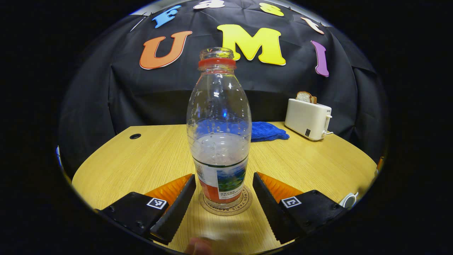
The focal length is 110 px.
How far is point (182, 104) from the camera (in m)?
0.51
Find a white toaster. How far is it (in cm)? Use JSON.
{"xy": [309, 116], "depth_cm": 34.6}
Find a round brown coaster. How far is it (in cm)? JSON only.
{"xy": [236, 209], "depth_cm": 13.3}
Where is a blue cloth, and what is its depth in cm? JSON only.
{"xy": [266, 132], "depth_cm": 37.1}
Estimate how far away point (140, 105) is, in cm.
47.1
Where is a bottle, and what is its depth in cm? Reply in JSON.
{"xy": [219, 116], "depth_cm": 8.3}
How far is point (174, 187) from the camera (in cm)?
10.2
